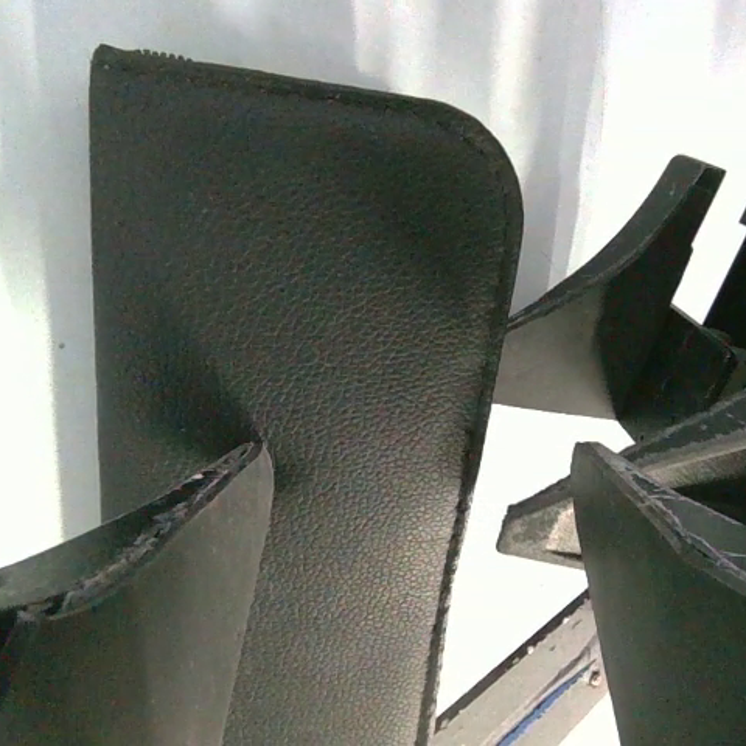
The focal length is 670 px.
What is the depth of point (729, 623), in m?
0.07
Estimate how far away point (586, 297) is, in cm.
23.2
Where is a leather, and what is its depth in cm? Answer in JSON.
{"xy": [308, 202], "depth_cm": 13.1}
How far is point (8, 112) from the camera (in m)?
0.13
